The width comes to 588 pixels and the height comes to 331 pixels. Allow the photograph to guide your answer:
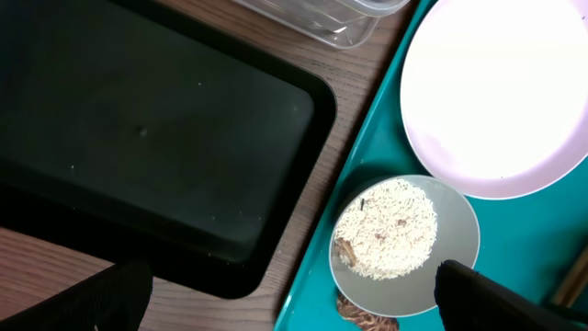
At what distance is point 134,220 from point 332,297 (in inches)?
7.69

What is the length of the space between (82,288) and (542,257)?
38.2cm

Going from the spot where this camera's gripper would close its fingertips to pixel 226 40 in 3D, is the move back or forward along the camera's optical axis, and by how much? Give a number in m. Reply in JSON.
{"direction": "forward", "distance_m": 0.111}

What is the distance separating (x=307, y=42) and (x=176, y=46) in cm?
10.2

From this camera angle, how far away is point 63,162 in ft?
0.793

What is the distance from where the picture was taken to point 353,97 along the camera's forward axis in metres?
0.251

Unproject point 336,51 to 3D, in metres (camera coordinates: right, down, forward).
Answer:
(0.034, -0.094, 0.242)

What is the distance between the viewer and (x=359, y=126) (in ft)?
0.844

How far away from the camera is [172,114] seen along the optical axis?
240 millimetres

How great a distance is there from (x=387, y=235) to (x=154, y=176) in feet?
0.665

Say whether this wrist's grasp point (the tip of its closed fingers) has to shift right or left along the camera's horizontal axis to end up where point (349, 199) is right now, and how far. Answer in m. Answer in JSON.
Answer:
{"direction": "right", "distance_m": 0.046}

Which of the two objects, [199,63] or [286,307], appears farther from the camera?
[286,307]

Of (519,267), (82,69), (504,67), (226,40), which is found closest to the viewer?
(226,40)

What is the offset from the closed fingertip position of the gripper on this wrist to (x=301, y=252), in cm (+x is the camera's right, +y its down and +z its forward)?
(0.7, 4.6, 18.4)

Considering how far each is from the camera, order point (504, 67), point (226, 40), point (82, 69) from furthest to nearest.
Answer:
point (504, 67), point (82, 69), point (226, 40)

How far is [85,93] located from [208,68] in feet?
0.320

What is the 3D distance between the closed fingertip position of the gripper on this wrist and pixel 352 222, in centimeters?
16.9

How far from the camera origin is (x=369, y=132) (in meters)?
0.251

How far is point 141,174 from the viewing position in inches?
9.79

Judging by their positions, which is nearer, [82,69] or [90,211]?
[82,69]

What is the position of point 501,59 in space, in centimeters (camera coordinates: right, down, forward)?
(17.3, -9.0, 24.8)

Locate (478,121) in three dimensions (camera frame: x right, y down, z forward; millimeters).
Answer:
(159, -39, 257)

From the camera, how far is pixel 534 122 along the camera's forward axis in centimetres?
25.8

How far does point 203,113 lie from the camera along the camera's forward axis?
242 millimetres

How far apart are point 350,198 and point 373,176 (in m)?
0.033

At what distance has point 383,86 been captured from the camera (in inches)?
9.39
